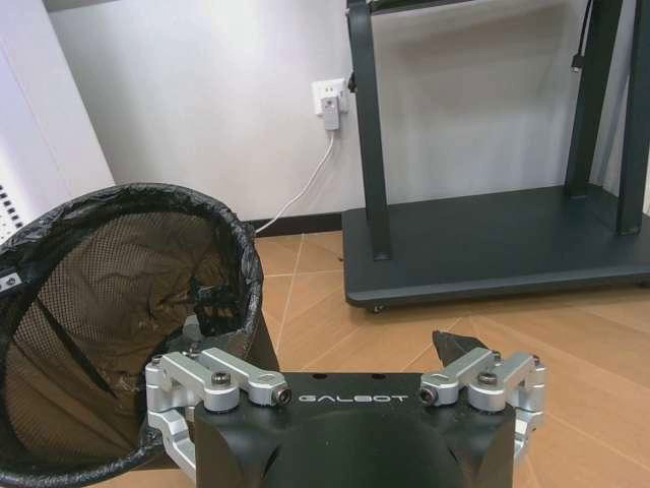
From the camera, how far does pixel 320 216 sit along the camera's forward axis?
1211 millimetres

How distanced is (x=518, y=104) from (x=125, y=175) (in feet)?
3.702

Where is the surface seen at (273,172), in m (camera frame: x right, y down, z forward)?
(-0.135, -0.216, 1.159)

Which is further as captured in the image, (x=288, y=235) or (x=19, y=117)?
(x=288, y=235)

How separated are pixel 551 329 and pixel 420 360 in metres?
0.258

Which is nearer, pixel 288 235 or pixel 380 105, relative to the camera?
pixel 380 105

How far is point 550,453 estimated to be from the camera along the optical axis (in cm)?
54.2

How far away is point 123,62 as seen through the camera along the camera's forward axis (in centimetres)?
104.2

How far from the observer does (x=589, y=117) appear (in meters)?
0.914

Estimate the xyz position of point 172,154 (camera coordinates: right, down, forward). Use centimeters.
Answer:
(-43.2, -27.0, 115.6)

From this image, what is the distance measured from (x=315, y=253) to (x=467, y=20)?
2.274ft

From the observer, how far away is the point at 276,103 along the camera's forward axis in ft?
3.491

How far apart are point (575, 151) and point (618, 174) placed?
0.139 meters

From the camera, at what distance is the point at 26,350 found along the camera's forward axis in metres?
0.350

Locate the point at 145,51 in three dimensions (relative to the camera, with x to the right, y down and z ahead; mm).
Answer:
(-454, -509, 1026)

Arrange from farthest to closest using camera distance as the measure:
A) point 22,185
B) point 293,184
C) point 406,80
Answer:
point 293,184 → point 406,80 → point 22,185

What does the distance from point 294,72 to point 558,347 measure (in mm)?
863

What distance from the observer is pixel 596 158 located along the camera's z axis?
3.390 ft

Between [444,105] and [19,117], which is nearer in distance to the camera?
[19,117]

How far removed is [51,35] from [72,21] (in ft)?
0.937

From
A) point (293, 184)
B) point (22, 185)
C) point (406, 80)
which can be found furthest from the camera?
point (293, 184)

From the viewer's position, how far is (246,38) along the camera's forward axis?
994mm

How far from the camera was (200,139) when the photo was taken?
3.703 ft
